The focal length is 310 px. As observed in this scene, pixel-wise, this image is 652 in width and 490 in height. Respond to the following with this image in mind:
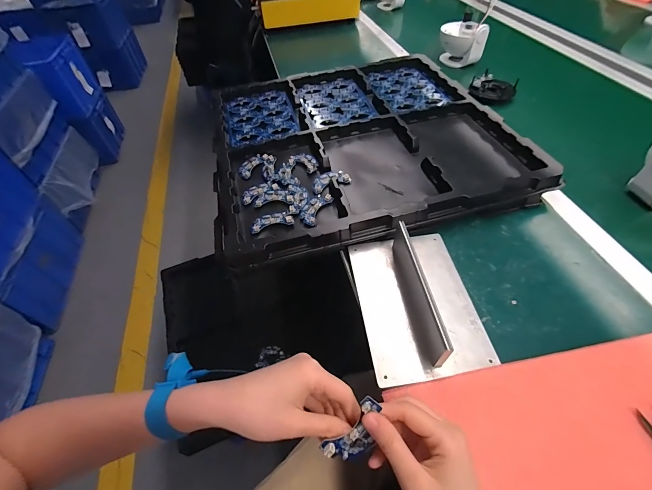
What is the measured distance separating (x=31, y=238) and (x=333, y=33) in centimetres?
131.0

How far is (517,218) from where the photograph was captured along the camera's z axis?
1.611 feet

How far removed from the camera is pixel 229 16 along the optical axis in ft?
4.043

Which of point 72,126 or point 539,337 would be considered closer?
point 539,337

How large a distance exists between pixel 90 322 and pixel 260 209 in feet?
3.963

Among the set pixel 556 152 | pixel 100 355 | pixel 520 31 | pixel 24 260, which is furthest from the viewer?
pixel 100 355

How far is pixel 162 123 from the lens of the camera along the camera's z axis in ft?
6.797

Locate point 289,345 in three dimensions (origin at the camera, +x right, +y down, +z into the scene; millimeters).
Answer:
(-86, 238, 735)

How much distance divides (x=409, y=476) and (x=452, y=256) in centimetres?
29.3

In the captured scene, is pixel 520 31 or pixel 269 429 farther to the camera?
pixel 520 31

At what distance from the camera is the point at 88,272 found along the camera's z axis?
130.4 centimetres

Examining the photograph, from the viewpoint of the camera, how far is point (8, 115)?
115.9 cm

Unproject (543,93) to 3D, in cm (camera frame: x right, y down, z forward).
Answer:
(50.0, -34.8, 70.9)

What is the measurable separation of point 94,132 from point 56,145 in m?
0.250

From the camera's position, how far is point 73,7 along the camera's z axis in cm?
198.9

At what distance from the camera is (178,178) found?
1531mm

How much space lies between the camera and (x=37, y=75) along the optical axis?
1340 millimetres

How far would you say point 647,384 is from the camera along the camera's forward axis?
0.323 metres

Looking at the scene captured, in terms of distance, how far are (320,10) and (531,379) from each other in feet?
3.838

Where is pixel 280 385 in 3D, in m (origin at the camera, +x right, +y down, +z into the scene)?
(-0.038, 0.118, 0.259)

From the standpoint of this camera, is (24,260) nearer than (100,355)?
Yes

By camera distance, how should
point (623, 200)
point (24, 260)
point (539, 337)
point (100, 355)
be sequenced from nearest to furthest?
point (539, 337), point (623, 200), point (24, 260), point (100, 355)

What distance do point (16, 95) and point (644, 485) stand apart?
6.396 ft
